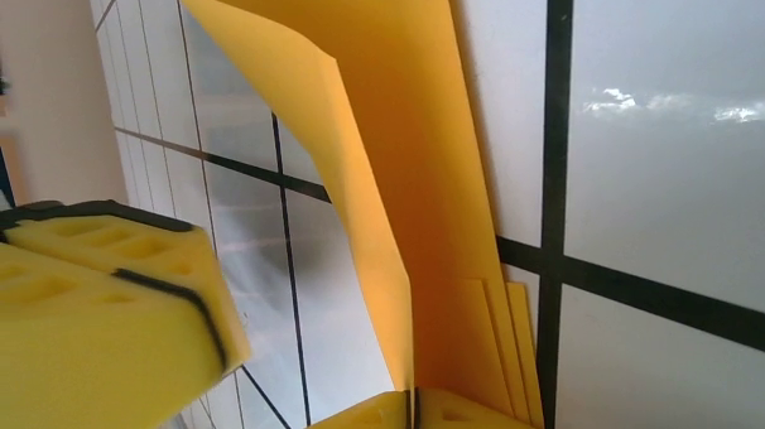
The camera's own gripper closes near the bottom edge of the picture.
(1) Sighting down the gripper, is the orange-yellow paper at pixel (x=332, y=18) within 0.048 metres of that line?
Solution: No
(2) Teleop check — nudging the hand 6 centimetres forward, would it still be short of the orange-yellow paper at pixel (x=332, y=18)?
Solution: No
